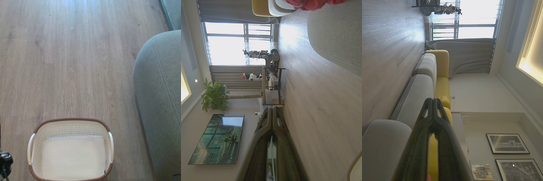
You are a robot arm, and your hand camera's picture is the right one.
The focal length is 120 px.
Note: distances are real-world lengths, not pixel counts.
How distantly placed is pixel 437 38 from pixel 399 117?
3.406 meters

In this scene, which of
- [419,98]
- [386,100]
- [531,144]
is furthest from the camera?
[531,144]

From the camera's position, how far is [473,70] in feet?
14.300

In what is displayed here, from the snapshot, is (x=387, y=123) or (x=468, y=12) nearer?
(x=387, y=123)

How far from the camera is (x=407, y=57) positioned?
5.650ft

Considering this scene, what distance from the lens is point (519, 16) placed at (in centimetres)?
368.6

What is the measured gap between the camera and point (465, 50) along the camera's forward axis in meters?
3.954

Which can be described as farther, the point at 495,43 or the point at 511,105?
the point at 495,43

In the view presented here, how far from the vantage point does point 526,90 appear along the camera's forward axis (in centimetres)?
337.5

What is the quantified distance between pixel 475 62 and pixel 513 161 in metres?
2.949

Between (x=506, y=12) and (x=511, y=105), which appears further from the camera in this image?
(x=506, y=12)

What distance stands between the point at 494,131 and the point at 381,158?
8.561ft

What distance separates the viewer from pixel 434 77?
7.051ft

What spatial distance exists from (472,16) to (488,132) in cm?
327.7

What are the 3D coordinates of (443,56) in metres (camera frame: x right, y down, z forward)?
(-0.244, -0.867, 3.097)

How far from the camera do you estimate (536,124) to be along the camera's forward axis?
2649 mm

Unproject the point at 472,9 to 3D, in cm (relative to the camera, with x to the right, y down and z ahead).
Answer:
(57.7, -237.0, 362.9)

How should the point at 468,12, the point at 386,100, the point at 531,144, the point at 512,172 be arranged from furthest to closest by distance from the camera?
the point at 468,12 → the point at 531,144 → the point at 512,172 → the point at 386,100

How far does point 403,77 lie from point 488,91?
2594 millimetres

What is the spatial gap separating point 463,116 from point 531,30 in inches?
109.69

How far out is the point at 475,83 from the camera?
3.872 metres

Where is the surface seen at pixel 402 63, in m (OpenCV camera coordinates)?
(-0.627, -0.342, 1.489)

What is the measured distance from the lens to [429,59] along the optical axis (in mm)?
2419
